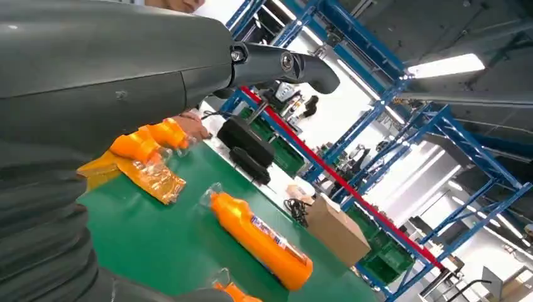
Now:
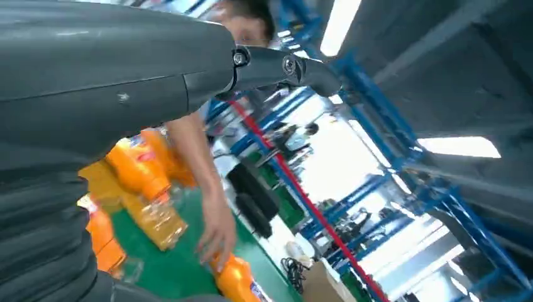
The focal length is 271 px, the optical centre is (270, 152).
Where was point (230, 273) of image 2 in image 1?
[231, 212]
